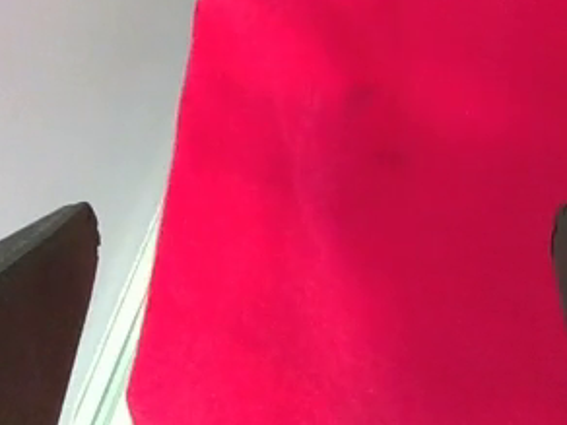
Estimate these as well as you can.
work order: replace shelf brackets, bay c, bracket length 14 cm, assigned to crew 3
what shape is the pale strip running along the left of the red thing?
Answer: it's long, narrow and pretty much straight.
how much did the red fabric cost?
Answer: can't tell from a photo
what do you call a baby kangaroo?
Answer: a joey
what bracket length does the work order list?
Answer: the work order lists a bracket length of 14 cm.
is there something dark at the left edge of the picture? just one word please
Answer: yes
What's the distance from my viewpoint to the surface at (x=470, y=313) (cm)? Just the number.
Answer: 21.7
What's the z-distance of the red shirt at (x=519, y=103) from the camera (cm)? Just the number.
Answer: 22.0
